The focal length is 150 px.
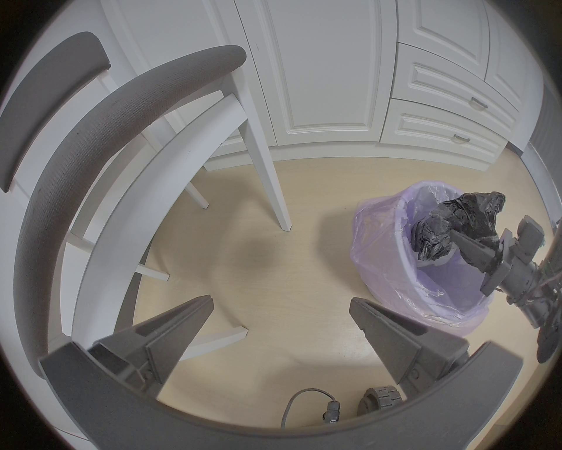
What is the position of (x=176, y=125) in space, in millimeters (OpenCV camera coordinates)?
(-417, -400, 463)

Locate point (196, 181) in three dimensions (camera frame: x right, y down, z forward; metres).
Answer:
(-0.438, -0.230, 0.711)

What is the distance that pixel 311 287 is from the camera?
1.262 feet

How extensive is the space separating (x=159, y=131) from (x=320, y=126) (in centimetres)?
65.9

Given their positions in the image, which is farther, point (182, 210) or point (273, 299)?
point (182, 210)

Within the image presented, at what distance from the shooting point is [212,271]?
46.2cm

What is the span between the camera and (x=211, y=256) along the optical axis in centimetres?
48.9

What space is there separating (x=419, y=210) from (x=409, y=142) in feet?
1.485

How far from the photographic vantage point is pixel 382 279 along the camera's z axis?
18.4 cm

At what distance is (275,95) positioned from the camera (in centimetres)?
38.1

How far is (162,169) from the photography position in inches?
3.95

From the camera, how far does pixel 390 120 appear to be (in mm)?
387

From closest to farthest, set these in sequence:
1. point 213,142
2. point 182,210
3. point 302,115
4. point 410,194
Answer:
point 213,142 → point 410,194 → point 302,115 → point 182,210

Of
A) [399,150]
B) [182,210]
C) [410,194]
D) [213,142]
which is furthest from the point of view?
[182,210]

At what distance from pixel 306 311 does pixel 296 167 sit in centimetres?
52.7

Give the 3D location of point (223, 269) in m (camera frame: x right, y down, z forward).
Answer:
(-0.184, 0.141, 0.458)

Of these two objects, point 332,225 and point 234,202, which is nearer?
point 332,225

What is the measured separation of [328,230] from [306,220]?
0.256 ft

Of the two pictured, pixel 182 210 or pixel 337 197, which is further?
pixel 182 210

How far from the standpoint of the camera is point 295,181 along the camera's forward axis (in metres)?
0.569

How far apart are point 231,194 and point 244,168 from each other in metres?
0.150

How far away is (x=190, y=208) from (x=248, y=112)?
59.3 cm

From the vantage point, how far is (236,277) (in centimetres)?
43.8
